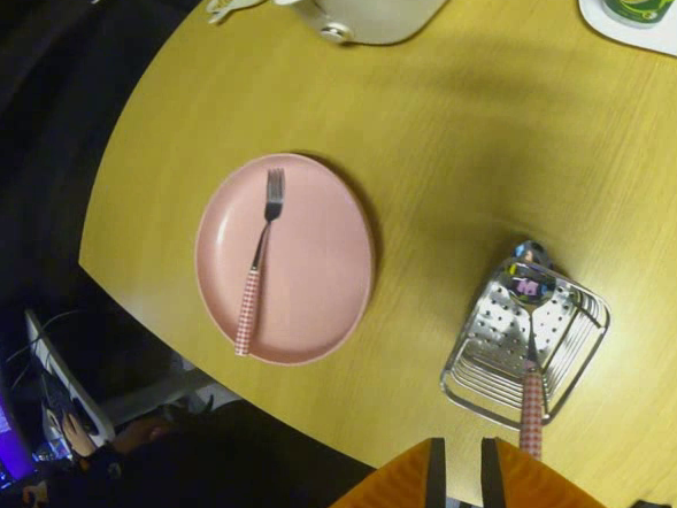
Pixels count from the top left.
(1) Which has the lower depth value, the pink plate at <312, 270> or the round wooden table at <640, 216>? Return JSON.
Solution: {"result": "round wooden table"}
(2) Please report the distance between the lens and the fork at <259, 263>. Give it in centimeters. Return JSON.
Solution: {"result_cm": 37.1}
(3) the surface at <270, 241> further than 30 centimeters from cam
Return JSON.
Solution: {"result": true}
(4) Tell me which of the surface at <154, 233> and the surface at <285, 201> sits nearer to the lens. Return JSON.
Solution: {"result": "surface at <285, 201>"}
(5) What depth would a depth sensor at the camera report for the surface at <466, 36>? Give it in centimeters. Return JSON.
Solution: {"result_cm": 29.0}
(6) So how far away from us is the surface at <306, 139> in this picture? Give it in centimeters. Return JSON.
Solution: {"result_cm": 36.0}
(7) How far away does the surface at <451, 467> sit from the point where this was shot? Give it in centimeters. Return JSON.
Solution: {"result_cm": 29.5}
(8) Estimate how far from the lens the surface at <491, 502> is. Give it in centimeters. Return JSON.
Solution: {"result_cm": 7.8}
